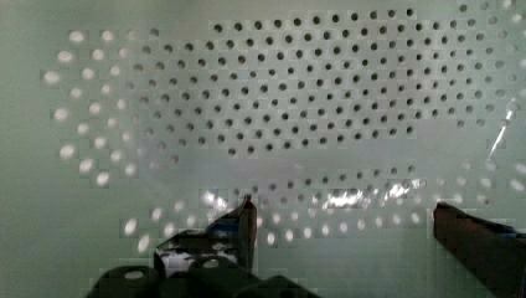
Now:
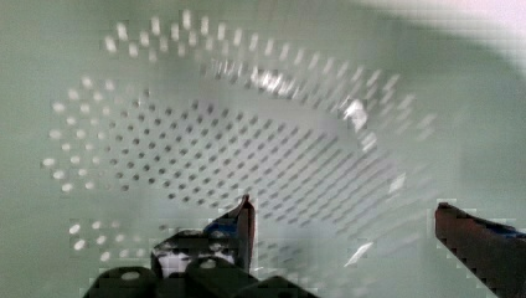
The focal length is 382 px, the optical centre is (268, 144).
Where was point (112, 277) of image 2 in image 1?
on the gripper
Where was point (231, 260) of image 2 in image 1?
on the gripper
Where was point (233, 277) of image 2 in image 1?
on the gripper
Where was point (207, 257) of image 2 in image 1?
on the gripper
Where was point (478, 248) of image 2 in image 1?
on the gripper
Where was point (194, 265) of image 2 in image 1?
on the gripper
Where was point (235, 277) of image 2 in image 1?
on the gripper
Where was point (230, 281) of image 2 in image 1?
on the gripper
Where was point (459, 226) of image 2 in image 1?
on the gripper
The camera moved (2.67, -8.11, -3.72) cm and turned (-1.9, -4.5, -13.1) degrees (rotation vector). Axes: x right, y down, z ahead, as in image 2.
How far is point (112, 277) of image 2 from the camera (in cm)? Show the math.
Match in image 1: it moves with the camera, so can't triangulate
Depth ~ 9.7 cm
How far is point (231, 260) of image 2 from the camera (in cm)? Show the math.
Match in image 1: it moves with the camera, so can't triangulate
Depth ~ 11.0 cm
